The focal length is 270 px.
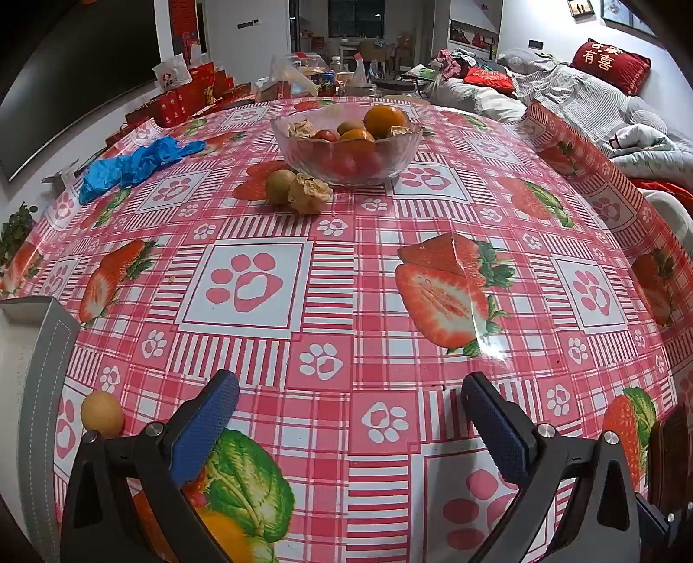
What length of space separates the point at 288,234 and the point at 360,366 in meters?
0.101

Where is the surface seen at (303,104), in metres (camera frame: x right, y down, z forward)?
(-0.079, -0.336, 0.375)

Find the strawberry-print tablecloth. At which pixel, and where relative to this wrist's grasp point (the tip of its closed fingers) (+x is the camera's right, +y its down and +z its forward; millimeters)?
(390, 303), offset (22, -31, 9)

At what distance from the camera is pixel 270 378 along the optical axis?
0.115m

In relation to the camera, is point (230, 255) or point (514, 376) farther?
point (230, 255)

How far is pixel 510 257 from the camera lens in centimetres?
16.2

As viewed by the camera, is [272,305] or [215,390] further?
[272,305]

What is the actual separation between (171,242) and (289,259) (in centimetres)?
10.4

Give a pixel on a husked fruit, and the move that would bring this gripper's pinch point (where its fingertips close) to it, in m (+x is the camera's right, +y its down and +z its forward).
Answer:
(310, 195), offset (-0.025, -0.101, 0.034)

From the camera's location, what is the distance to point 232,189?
21.0 centimetres

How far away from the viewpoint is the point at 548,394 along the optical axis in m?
0.105

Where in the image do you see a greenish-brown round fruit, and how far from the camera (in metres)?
(280, 185), 0.177 metres

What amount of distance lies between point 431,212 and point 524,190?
0.139 meters

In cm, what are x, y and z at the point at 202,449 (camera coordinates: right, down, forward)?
(-5.1, 5.4, 7.3)

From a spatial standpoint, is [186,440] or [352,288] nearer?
[186,440]

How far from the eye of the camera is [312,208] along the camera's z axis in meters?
0.174

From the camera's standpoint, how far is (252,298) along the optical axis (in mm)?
141

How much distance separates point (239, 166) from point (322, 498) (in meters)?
0.284

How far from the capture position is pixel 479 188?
0.216m

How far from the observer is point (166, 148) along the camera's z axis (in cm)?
27.0

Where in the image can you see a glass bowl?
(347, 147)
